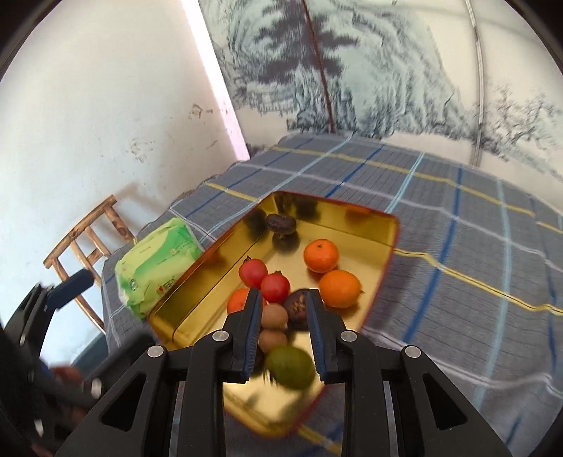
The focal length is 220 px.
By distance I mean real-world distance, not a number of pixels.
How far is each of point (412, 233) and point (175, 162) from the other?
0.967 meters

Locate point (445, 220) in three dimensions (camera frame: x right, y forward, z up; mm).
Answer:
(240, 252, 26)

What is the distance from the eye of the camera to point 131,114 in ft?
2.041

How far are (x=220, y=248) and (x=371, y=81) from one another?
0.620m

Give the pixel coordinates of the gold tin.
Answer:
(384, 267)

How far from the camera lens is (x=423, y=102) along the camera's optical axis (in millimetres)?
418

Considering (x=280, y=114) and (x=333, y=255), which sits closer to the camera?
(x=333, y=255)

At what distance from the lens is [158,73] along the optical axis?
61.4 centimetres

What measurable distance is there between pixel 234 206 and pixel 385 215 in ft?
0.874

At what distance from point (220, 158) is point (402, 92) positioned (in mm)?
881

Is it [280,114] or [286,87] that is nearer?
[286,87]

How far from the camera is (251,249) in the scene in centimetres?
29.2

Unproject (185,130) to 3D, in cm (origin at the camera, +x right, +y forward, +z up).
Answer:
(-44.5, 83.6, 49.5)

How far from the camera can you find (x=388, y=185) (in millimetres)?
341

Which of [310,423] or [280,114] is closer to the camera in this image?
[310,423]

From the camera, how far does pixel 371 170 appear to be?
0.390 meters

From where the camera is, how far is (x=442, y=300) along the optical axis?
17.6cm

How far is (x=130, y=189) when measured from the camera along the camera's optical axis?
2.463 feet
